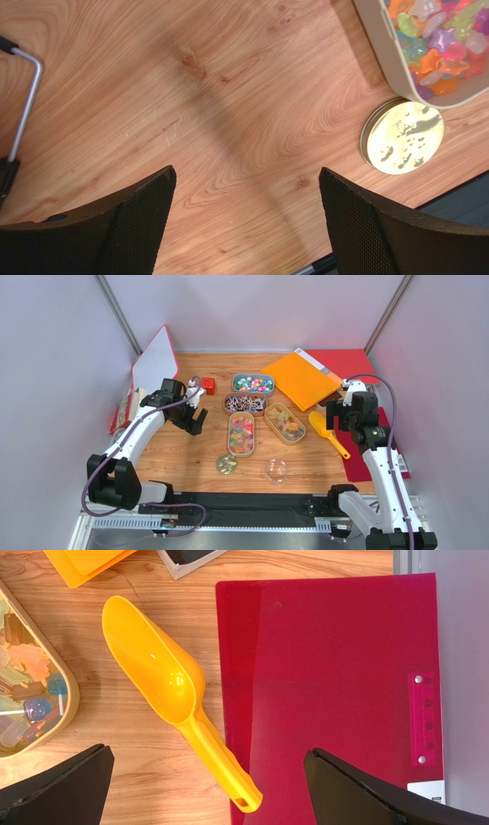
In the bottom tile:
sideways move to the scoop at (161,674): Left 41 millimeters.
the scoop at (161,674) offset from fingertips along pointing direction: 129 millimeters.
